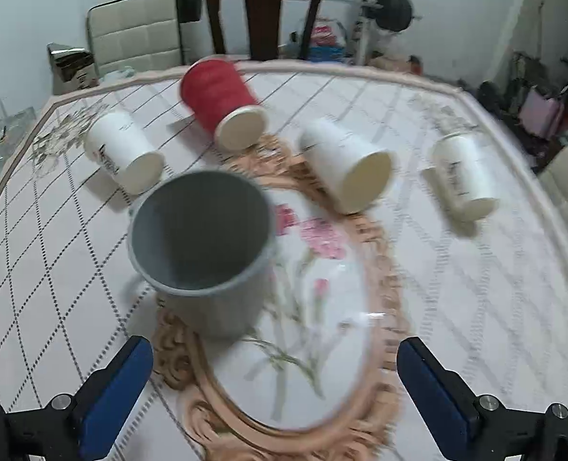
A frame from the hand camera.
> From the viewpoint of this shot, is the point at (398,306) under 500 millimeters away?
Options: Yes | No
Yes
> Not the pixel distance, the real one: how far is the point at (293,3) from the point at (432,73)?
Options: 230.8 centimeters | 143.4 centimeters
143.4 centimeters
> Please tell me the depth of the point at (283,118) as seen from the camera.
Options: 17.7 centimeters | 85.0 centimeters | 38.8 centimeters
38.8 centimeters
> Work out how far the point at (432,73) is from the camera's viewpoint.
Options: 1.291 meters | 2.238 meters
2.238 meters
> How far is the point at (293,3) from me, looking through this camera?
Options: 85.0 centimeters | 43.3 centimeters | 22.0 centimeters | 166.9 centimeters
166.9 centimeters
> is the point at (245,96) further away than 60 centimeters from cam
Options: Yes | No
No
